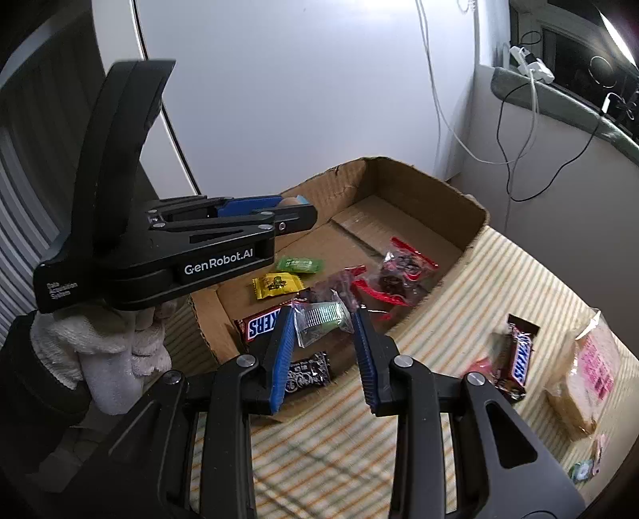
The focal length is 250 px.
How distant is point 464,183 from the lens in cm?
58.9

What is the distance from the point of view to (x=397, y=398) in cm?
6.4

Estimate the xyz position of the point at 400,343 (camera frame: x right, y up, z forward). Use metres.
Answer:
(0.068, -0.077, 0.191)

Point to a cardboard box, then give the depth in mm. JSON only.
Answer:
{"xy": [475, 224], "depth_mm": 212}

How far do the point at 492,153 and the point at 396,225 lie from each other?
43.3 centimetres

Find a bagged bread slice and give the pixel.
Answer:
(587, 371)

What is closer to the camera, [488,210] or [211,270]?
[211,270]

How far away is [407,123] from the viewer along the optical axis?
365mm

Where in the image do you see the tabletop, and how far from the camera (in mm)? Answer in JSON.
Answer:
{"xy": [459, 304], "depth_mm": 206}

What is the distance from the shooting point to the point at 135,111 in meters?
0.06

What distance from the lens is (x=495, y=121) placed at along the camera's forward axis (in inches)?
15.96

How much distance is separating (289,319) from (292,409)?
0.209 feet

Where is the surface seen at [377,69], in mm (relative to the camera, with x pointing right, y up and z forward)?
(79, 255, 268)

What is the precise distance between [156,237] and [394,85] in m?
0.37

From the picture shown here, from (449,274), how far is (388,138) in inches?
11.29

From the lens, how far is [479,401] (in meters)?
0.05

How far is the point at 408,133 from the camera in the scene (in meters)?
0.38

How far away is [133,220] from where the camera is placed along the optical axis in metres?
0.11

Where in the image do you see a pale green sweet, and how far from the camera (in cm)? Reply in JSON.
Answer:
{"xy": [322, 319], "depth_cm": 13.1}

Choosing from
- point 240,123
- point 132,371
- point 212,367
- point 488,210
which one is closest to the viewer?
point 132,371

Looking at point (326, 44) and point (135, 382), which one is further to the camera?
point (326, 44)
